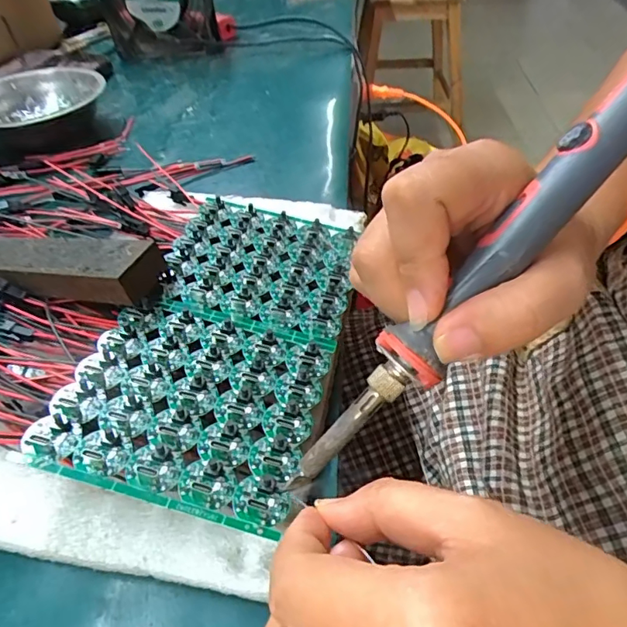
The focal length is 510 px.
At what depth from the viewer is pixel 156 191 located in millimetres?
377

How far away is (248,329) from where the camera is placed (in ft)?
0.853

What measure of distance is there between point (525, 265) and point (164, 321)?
0.170 m

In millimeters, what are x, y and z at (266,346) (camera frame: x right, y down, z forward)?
(-23, 16, 249)

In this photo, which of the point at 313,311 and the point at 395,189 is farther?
the point at 313,311

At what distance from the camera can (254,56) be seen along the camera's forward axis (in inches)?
23.28

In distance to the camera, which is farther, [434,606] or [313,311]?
[313,311]

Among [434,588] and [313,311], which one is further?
[313,311]

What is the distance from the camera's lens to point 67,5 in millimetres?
656

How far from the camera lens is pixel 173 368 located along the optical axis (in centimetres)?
23.6

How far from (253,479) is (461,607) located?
10.3cm

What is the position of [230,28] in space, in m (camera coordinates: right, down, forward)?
(-0.102, -0.352, 0.623)

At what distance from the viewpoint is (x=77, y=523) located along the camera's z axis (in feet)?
0.670

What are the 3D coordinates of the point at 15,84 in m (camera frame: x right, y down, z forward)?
(-0.290, -0.222, 0.491)

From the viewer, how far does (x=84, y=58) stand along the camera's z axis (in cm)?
59.0

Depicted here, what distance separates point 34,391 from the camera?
233mm

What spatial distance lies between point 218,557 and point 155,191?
274mm

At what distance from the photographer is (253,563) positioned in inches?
7.69

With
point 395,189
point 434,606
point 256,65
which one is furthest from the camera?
point 256,65

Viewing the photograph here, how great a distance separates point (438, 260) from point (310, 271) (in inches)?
5.30

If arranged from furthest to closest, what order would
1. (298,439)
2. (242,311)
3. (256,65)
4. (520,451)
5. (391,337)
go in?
1. (256,65)
2. (520,451)
3. (242,311)
4. (298,439)
5. (391,337)

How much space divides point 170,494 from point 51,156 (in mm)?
367

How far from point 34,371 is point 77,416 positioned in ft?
0.155
